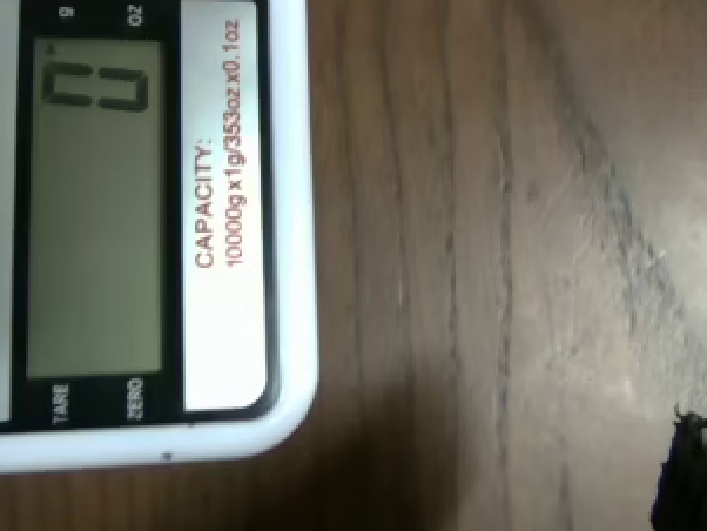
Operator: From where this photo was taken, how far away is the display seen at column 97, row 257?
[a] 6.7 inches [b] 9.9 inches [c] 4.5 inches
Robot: c
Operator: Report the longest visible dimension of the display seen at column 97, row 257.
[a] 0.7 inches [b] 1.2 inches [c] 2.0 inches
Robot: c
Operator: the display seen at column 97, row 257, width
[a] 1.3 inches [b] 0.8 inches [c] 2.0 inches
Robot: b
